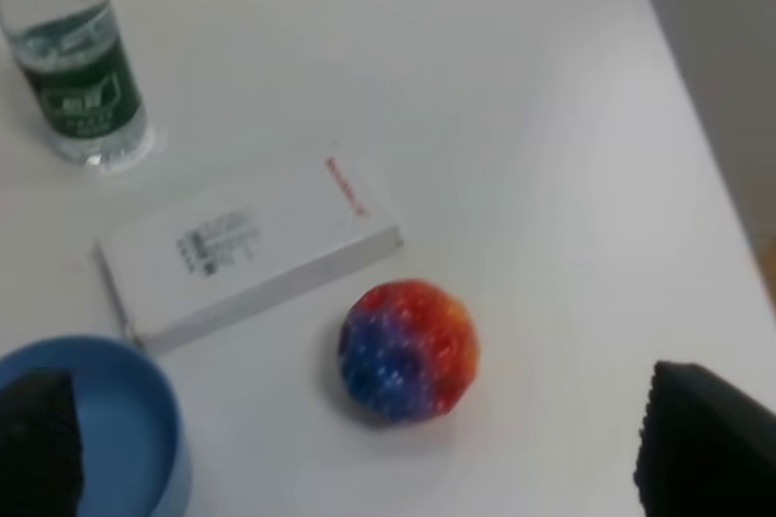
From the image, the width of the ball at pixel column 409, row 351 is estimated at 6.7 centimetres.
